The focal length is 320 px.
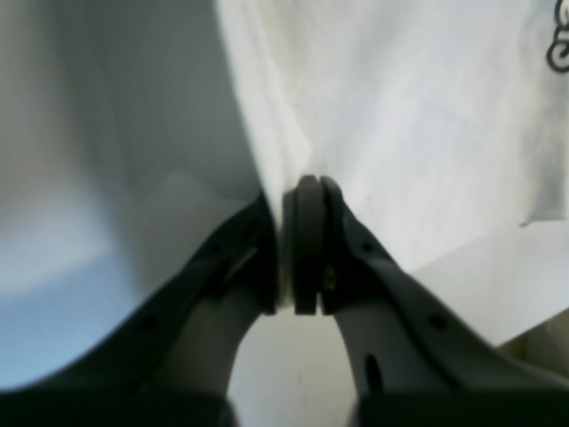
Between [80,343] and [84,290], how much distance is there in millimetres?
16

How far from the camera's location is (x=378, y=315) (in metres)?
0.074

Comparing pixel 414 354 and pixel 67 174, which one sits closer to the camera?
pixel 414 354

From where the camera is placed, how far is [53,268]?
9.1cm

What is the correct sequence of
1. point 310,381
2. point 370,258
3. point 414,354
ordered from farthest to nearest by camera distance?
1. point 310,381
2. point 370,258
3. point 414,354

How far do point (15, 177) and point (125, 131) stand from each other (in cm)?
2.9

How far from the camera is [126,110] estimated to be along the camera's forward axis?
0.092 meters

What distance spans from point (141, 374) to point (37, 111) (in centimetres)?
7.2

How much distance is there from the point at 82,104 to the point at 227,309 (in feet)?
0.218

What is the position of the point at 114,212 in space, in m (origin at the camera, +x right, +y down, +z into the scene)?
(-0.049, 0.000, 0.095)

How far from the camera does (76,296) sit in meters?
0.095

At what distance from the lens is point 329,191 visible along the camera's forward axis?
0.345ft

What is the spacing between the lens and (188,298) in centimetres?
6.9

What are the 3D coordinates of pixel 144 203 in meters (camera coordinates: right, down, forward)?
(-0.042, -0.003, 0.099)

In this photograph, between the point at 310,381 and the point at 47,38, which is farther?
the point at 310,381

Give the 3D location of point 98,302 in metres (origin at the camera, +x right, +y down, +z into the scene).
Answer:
(-0.055, 0.027, 0.097)

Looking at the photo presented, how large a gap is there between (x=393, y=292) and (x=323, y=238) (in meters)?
0.030

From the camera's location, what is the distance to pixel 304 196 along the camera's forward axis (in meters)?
0.101

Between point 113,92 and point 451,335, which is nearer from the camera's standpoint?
point 451,335

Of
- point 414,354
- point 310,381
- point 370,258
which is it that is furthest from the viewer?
point 310,381

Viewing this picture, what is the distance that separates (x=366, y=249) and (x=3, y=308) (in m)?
0.099

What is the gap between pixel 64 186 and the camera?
8.9cm

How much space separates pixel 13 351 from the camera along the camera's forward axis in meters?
0.090
